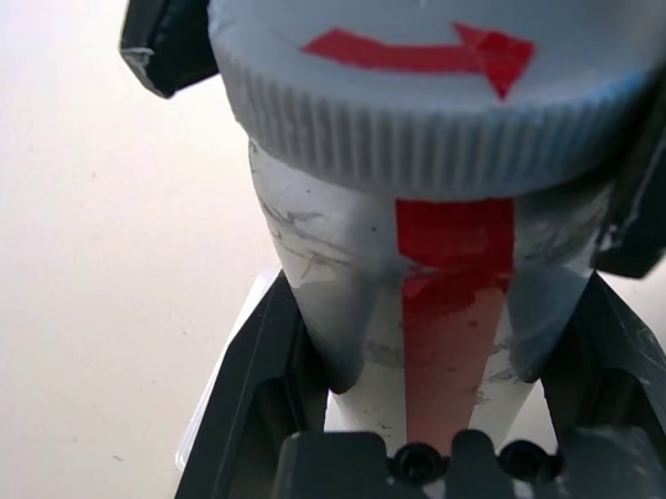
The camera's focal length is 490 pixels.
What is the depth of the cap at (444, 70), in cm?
5.2
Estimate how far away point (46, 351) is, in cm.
25.4
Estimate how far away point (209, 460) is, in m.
0.069
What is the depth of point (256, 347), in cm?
8.5
